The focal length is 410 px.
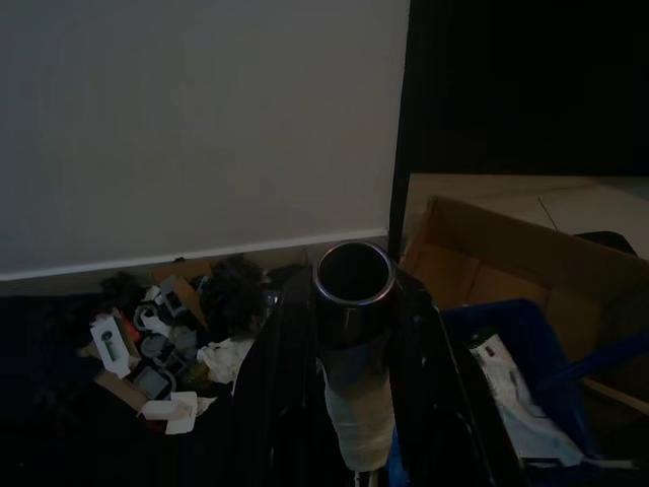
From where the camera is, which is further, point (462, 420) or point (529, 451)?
point (529, 451)

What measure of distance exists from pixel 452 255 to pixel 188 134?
1.413 ft

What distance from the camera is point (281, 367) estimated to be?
2.70 inches

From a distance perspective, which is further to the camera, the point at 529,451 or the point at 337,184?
the point at 337,184

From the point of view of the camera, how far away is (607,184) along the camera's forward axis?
2.607 feet

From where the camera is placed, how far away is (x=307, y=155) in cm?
50.5

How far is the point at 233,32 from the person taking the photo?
38.8 centimetres

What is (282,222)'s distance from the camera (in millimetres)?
585

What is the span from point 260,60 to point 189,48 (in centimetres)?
6.9

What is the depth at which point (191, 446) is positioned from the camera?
493 millimetres

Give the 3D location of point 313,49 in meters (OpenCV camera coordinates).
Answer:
(-0.011, -0.198, 0.410)

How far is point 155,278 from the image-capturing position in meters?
0.593

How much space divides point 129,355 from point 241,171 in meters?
0.292

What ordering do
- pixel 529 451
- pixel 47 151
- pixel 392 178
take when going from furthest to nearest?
pixel 392 178 → pixel 47 151 → pixel 529 451

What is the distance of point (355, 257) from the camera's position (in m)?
0.095

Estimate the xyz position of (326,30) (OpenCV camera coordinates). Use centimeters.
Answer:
(0.1, -21.1, 39.8)

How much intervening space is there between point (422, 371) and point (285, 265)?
0.574 meters

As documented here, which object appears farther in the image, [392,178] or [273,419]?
[392,178]

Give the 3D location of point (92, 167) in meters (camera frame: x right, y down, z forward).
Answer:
(-0.275, -0.090, 0.475)

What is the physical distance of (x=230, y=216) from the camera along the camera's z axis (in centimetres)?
56.1

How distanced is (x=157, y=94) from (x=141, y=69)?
0.094ft

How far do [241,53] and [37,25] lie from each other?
0.181 m

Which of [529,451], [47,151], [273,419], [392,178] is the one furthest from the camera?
[392,178]
